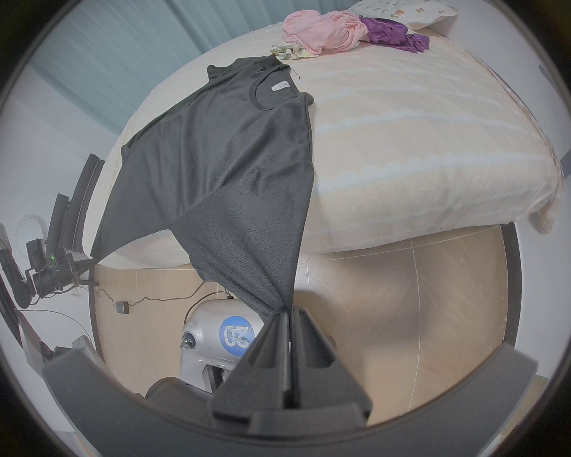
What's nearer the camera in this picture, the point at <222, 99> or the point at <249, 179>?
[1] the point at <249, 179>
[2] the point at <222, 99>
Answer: [1] the point at <249, 179>
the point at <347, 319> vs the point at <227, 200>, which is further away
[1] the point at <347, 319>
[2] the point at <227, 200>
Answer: [1] the point at <347, 319>
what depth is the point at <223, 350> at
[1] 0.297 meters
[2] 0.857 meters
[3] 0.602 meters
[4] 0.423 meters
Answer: [1] 0.297 meters
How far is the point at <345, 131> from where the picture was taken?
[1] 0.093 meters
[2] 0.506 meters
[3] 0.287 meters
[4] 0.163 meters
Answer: [4] 0.163 meters
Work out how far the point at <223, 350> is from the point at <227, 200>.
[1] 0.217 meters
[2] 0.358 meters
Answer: [2] 0.358 meters
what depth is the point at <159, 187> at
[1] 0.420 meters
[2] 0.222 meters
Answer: [2] 0.222 meters
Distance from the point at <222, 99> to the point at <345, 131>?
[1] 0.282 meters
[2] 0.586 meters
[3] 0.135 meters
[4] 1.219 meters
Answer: [1] 0.282 meters
